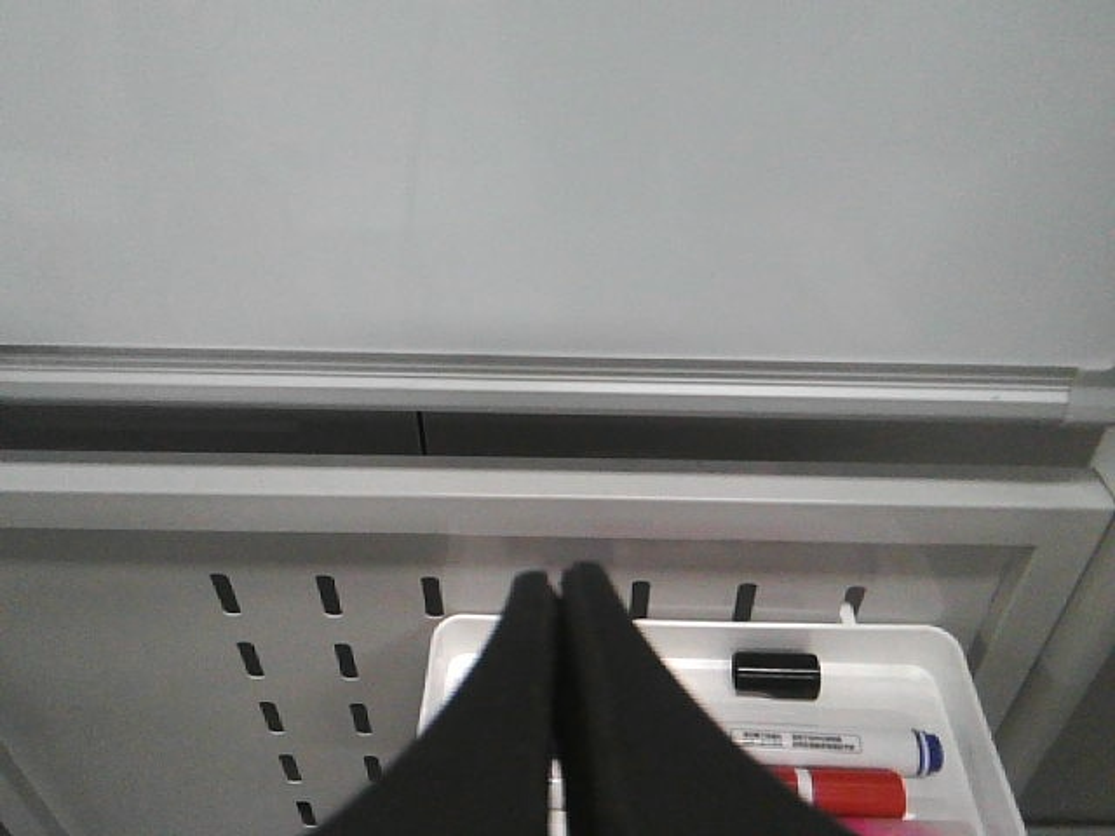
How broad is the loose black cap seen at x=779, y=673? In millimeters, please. Somewhere near 17mm.
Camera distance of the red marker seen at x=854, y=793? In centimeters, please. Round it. I'd say 29cm.
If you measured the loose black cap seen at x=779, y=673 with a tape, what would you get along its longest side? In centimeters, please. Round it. I make the loose black cap seen at x=779, y=673 about 3cm.
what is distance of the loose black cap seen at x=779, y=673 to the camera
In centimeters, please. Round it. Roughly 32cm from the viewpoint.
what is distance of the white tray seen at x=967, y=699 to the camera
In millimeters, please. The depth is 312mm.
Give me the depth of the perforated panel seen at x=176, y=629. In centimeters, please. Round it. 35cm.
